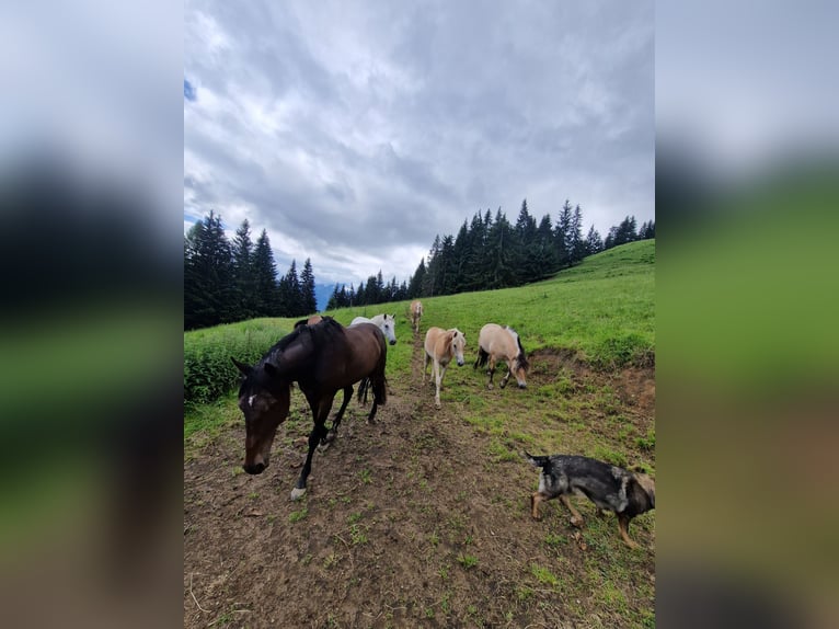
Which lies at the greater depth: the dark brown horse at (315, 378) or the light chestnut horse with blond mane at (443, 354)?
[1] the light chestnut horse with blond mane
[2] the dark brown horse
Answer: [1] the light chestnut horse with blond mane
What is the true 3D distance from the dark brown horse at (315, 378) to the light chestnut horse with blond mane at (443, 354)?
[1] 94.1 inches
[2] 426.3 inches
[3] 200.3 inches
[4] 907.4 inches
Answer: [1] 94.1 inches
